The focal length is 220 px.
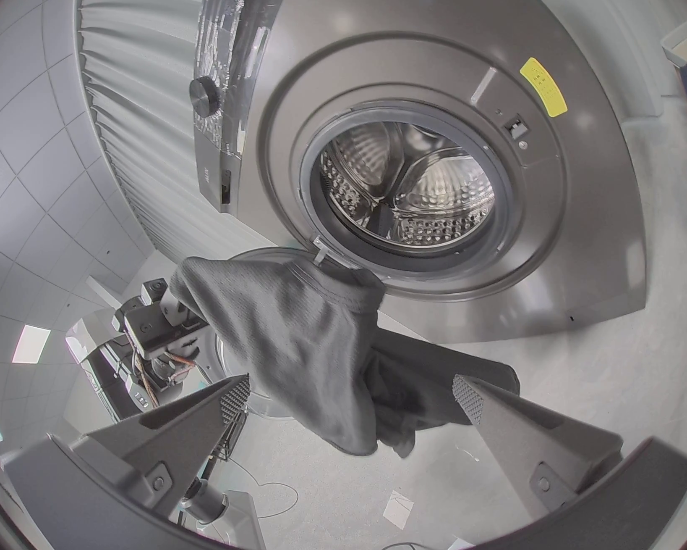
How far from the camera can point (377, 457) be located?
60.1 centimetres

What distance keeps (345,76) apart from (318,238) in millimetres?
311

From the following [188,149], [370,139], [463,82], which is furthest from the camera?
[188,149]

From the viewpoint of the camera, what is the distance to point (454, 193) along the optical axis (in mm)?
512

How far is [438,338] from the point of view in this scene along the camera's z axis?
0.630 meters

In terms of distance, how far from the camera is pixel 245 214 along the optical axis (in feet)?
1.523

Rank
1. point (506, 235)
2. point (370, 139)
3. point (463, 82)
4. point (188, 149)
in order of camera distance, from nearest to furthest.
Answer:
1. point (463, 82)
2. point (506, 235)
3. point (370, 139)
4. point (188, 149)

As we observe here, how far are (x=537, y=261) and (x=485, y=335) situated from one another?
1.022 feet

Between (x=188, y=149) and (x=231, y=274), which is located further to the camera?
(x=188, y=149)

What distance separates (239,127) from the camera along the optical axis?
0.862ft

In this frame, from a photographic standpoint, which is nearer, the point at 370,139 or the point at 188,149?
the point at 370,139

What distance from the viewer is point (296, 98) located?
21.6 cm

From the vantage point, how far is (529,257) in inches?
10.39

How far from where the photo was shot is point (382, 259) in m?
0.458

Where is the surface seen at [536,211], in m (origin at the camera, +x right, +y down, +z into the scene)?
(0.238, -0.077, 0.206)

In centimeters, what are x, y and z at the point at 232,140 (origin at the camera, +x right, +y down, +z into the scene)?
(-17.7, -21.1, 28.7)

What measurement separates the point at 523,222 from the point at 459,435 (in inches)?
20.88

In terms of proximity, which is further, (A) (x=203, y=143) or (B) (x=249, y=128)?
(A) (x=203, y=143)

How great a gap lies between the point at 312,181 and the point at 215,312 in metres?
0.256

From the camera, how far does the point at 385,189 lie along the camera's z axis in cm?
62.8

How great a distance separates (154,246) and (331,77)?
16.869ft

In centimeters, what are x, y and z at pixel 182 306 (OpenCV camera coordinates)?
(-15.4, 3.1, 18.0)

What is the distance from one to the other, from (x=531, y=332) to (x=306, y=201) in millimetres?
569
